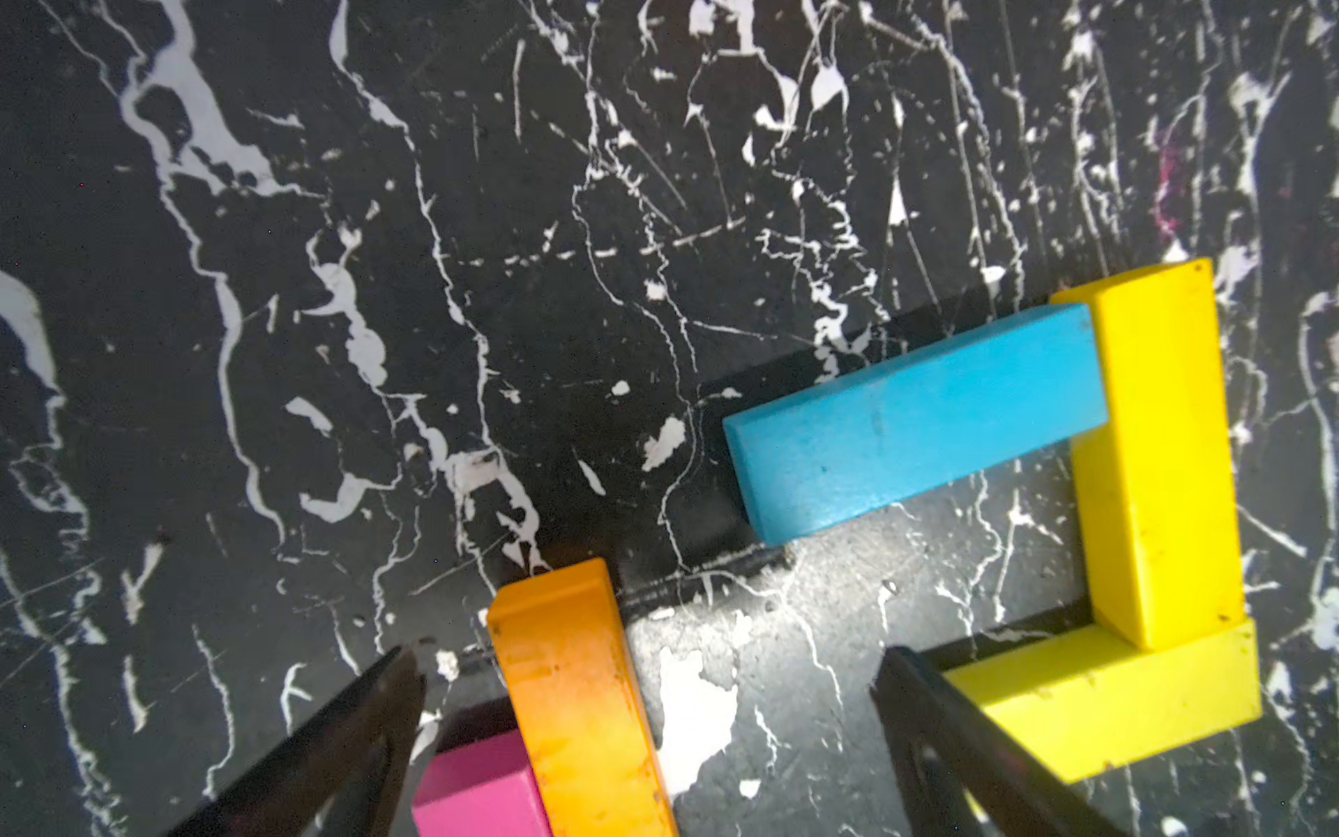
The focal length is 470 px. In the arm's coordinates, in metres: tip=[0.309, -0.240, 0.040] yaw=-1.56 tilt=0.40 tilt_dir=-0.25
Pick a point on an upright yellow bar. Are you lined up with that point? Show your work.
Upright yellow bar: at (1160, 448)
Going straight down, the gripper lands at: (643, 605)
Offset right in the picture ≈ 0.124 m
Offset up in the picture ≈ 0.039 m
Picture right, in the arm's axes = (cos(yaw), sin(yaw)) = (cos(-1.56), sin(-1.56)) = (0.011, -1.000)
Picture up, in the arm's axes = (-sin(yaw), cos(yaw)) = (1.000, 0.011)
Move = offset right * picture right + offset up * picture up = 0.124 * (0.011, -1.000) + 0.039 * (1.000, 0.011) = (0.040, -0.124) m
Target = tip + move = (0.309, -0.240) + (0.040, -0.124) = (0.349, -0.364) m
Length of the move = sqrt(0.040^2 + (-0.124)^2) = 0.130 m
Lined up (within 0.02 m)? 0.130 >= 0.02, so no
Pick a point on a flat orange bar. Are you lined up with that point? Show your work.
Flat orange bar: at (579, 694)
Going straight down, the gripper lands at: (643, 605)
Offset right in the picture ≈ -0.017 m
Offset up in the picture ≈ -0.014 m
Picture right, in the arm's axes = (cos(yaw), sin(yaw)) = (cos(-1.56), sin(-1.56)) = (0.011, -1.000)
Picture up, in the arm's axes = (-sin(yaw), cos(yaw)) = (1.000, 0.011)
Move = offset right * picture right + offset up * picture up = -0.017 * (0.011, -1.000) + (-0.014) * (1.000, 0.011) = (-0.014, 0.017) m
Target = tip + move = (0.309, -0.240) + (-0.014, 0.017) = (0.295, -0.223) m
Length of the move = sqrt((-0.014)^2 + 0.017^2) = 0.022 m
Lined up (within 0.02 m)? 0.022 >= 0.02, so no
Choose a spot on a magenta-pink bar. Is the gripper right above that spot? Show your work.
Magenta-pink bar: at (478, 788)
Going straight down, the gripper lands at: (643, 605)
Offset right in the picture ≈ -0.041 m
Offset up in the picture ≈ -0.036 m
Picture right, in the arm's axes = (cos(yaw), sin(yaw)) = (cos(-1.56), sin(-1.56)) = (0.011, -1.000)
Picture up, in the arm's axes = (-sin(yaw), cos(yaw)) = (1.000, 0.011)
Move = offset right * picture right + offset up * picture up = -0.041 * (0.011, -1.000) + (-0.036) * (1.000, 0.011) = (-0.036, 0.041) m
Target = tip + move = (0.309, -0.240) + (-0.036, 0.041) = (0.273, -0.199) m
Length of the move = sqrt((-0.036)^2 + 0.041^2) = 0.055 m
Lined up (within 0.02 m)? 0.055 >= 0.02, so no
